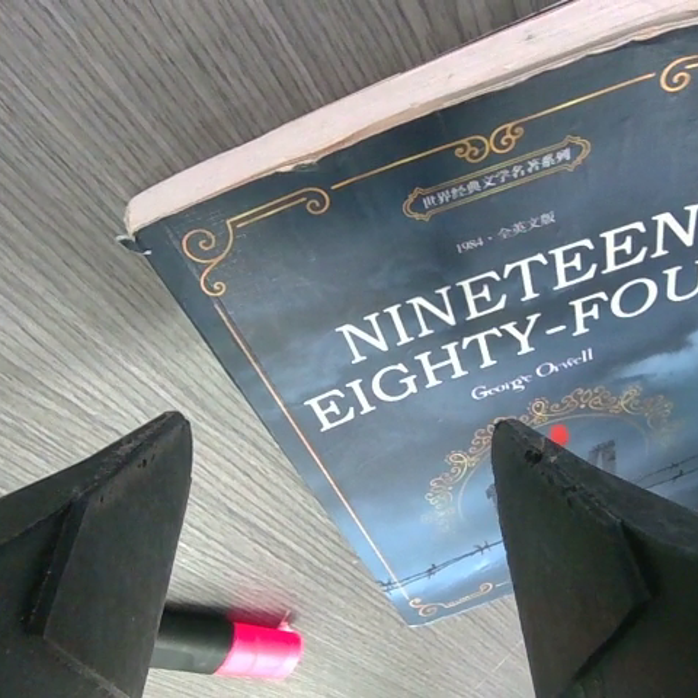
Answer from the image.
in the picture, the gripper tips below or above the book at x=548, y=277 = below
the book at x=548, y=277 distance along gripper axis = 2.9 cm
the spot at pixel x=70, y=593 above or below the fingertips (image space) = below
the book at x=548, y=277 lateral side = right
